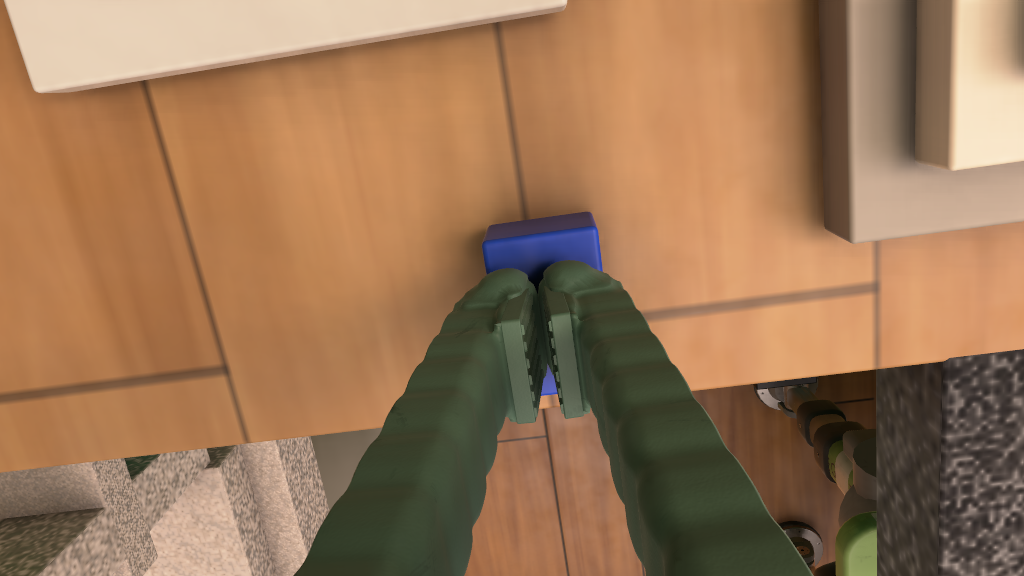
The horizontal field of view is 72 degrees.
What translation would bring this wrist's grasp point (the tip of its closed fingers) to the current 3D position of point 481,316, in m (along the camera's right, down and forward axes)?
(-0.019, -0.005, -0.025)

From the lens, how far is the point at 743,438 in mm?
1135

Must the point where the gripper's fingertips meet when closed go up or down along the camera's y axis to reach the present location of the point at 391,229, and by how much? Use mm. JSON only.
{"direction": "up", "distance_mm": 36}

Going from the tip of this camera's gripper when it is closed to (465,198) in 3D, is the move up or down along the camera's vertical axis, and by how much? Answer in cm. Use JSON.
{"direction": "up", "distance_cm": 4.7}

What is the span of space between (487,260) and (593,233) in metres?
0.037

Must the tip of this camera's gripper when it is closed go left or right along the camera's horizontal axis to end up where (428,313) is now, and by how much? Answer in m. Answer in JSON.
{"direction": "left", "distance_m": 0.043}

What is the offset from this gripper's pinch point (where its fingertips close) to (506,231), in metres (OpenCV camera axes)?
(-0.012, -0.033, 0.015)

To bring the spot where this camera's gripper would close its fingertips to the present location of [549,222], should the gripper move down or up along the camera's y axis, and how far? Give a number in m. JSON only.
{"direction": "up", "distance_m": 0.037}

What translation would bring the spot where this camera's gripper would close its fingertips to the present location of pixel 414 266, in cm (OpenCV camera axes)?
(-4.8, -2.2, 3.9)

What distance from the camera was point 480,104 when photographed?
0.253 metres

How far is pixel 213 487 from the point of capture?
550mm

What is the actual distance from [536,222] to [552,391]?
0.202 ft

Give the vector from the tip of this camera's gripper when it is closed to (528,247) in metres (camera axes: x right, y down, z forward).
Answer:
(-0.005, -0.027, 0.004)

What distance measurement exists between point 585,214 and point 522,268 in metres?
0.035

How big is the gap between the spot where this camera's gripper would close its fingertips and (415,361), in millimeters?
72

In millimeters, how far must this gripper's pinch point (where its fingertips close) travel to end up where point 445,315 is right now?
57

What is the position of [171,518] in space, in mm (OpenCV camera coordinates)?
(-273, 185, 560)

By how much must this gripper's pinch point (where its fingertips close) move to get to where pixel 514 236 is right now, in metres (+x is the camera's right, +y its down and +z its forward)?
(-0.009, -0.031, 0.005)

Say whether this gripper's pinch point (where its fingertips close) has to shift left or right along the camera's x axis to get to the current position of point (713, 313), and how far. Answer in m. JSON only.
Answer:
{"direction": "right", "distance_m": 0.068}

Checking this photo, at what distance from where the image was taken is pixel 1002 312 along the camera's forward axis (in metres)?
0.268
